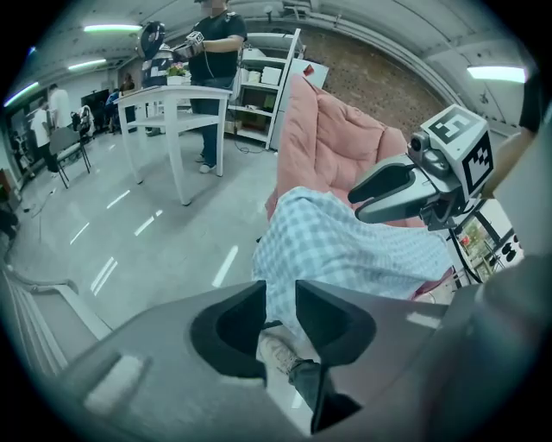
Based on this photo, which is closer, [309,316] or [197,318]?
[197,318]

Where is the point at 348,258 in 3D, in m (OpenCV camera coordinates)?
(0.087, 0.053, 0.147)

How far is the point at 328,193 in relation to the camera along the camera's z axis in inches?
9.59

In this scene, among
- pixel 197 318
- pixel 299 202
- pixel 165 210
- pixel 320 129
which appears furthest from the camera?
pixel 165 210

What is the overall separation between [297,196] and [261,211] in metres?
0.836

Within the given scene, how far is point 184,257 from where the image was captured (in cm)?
62.6

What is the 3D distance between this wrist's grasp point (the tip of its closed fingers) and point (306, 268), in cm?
4.4

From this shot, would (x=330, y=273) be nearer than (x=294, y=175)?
Yes

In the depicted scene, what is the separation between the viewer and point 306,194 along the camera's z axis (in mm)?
224

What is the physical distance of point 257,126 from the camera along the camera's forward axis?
91.76 inches

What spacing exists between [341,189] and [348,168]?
3.79 inches

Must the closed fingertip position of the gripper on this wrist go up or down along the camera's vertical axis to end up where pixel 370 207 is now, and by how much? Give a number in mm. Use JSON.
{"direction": "up", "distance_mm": 64}

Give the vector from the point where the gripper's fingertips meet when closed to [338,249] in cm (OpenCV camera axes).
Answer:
(6.6, -1.1, 4.1)

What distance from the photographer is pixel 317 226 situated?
177mm

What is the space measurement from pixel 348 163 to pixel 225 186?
102.8 centimetres

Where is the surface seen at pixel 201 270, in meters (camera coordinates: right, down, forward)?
(-0.419, 0.294, 0.612)

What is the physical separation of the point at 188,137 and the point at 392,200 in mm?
2825

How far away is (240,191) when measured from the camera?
1151mm

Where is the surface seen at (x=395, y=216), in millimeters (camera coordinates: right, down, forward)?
(141, 0, 126)

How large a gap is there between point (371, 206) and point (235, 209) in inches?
37.66

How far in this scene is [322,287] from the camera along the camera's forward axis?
91 millimetres

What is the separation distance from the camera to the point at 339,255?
146 millimetres

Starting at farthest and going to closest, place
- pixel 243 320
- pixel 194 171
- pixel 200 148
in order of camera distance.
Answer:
1. pixel 200 148
2. pixel 194 171
3. pixel 243 320

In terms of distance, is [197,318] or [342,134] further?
[342,134]

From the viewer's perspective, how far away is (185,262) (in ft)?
2.007

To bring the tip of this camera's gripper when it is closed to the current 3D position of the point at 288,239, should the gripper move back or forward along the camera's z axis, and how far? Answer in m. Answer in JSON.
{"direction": "forward", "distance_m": 0.070}

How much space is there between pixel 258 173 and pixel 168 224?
105.7cm
